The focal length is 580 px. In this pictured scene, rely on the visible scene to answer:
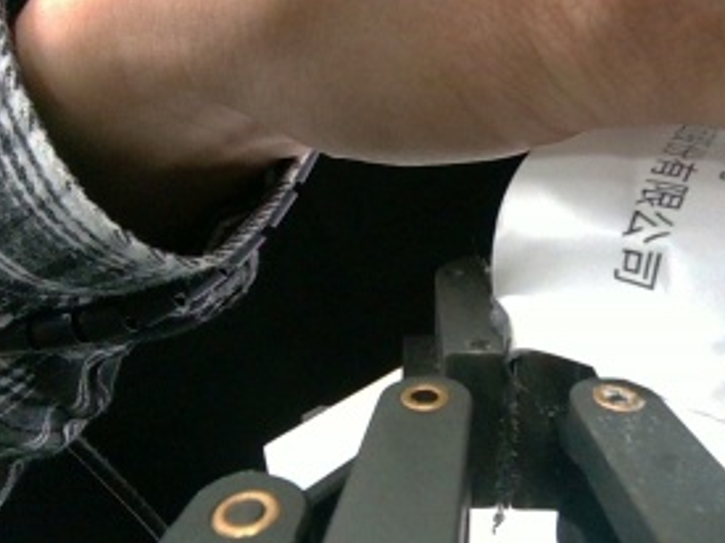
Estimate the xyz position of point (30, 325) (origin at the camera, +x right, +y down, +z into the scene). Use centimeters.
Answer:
(-8.9, 1.5, 16.6)

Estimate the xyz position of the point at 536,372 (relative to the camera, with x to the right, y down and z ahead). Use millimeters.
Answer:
(26, 15, 82)

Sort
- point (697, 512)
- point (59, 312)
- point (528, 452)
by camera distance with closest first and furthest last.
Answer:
point (697, 512) → point (528, 452) → point (59, 312)

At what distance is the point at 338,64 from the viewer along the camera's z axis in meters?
0.086

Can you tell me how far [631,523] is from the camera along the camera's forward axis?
0.054 m

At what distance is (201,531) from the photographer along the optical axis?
0.057m

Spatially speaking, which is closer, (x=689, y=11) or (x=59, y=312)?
(x=689, y=11)

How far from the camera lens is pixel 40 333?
0.170 meters

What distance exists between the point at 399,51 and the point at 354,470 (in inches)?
2.19

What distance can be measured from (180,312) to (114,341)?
0.027 metres

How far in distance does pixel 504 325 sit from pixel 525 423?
0.015m

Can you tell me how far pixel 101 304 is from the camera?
0.166 m

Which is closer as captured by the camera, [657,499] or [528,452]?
[657,499]

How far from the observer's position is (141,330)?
0.184m

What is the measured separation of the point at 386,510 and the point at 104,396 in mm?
242

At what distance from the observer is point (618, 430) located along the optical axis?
64 mm

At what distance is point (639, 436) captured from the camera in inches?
2.46

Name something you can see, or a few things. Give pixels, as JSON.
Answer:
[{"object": "bag", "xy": [610, 288]}]
